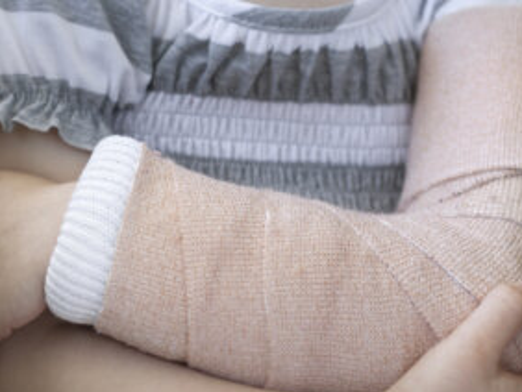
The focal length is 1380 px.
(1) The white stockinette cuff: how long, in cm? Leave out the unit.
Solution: 6.5
